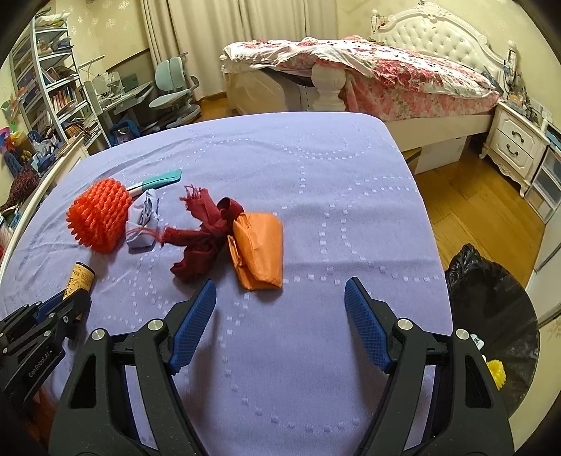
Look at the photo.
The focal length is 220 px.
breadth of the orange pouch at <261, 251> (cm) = 3.2
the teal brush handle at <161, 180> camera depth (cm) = 21.0
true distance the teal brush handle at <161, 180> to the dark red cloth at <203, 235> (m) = 0.133
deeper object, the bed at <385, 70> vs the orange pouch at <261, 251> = bed
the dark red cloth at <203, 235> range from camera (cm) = 12.4
